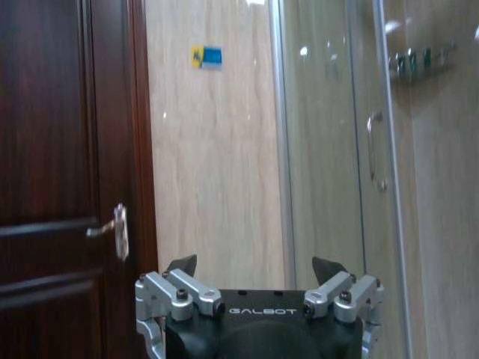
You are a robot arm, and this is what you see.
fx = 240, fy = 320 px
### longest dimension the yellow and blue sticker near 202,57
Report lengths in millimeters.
116 millimeters

